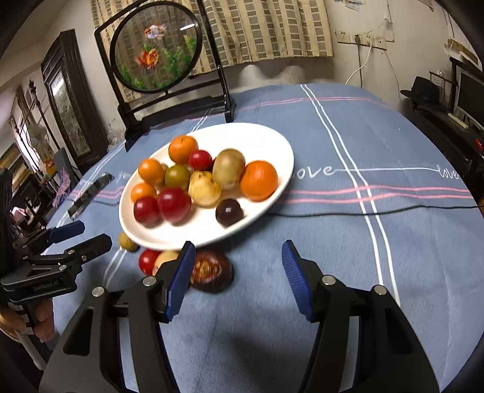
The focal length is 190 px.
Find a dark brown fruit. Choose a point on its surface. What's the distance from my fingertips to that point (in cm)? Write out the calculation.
Where the fingertips would meet: pixel (241, 248), depth ≈ 12.9 cm
Dark brown fruit: pixel (229, 212), depth ≈ 17.6 cm
Ahead = object depth - fingertip depth = 17.6 - 12.9 = 4.7 cm
Right of the fingertips ≈ -1.1 cm
Down from the fingertips ≈ -2.3 cm
Distance = √(ahead² + right² + down²) = √(4.7² + (-1.1)² + (-2.3)²) = 5.3 cm
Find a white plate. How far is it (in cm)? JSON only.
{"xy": [257, 142], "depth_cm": 28.1}
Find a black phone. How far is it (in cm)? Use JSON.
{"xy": [84, 199], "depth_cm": 33.3}
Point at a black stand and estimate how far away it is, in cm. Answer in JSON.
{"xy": [135, 127], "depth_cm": 52.2}
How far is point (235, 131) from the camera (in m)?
0.312
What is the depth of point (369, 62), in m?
0.658
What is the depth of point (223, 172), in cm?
19.4
